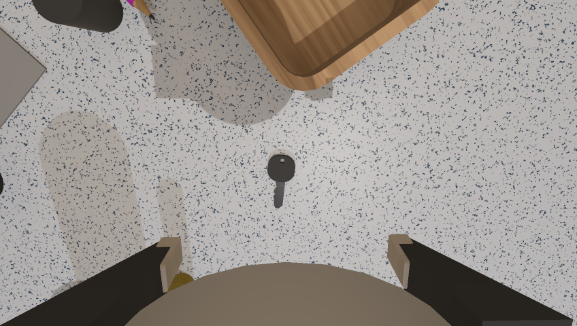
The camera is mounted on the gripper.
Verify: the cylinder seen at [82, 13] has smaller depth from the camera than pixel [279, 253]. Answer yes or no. yes
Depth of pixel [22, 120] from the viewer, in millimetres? around 284 mm
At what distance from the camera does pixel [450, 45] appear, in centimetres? around 26.7 cm
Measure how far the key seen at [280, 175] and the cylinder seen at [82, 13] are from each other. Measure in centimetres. around 17.2 cm
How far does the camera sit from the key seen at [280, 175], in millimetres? around 290 mm
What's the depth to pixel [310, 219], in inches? around 11.9 in
